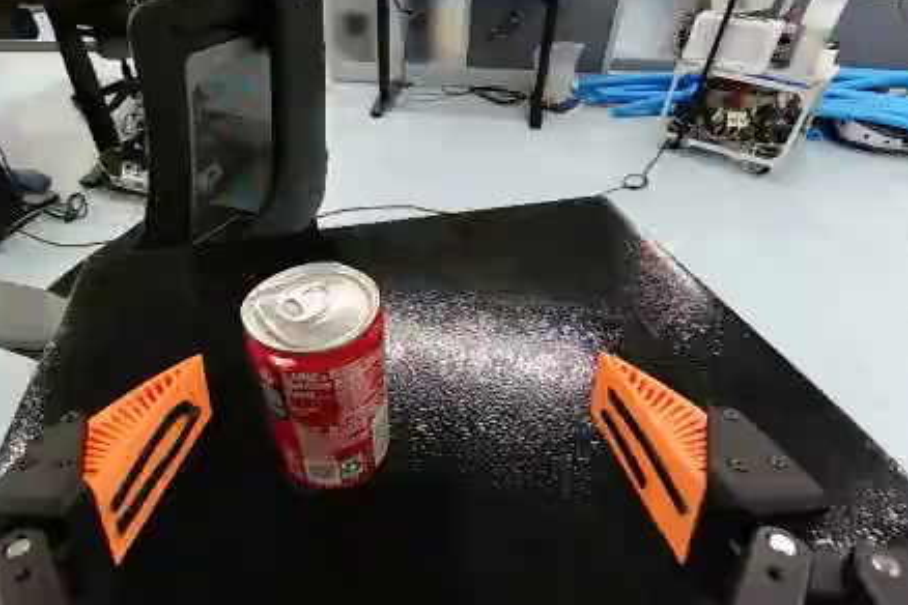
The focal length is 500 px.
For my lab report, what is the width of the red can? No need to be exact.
5 centimeters.
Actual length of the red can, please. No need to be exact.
11 centimeters.
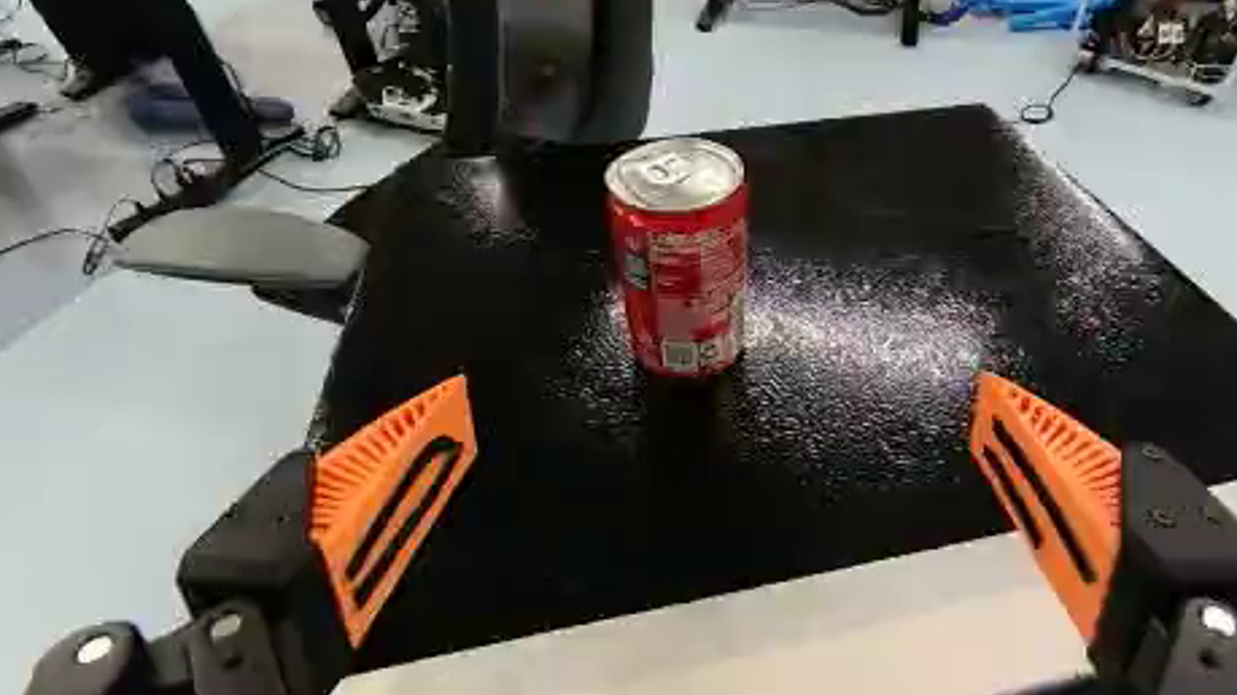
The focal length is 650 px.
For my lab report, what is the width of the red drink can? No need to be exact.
6 centimeters.
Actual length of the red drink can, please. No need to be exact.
11 centimeters.
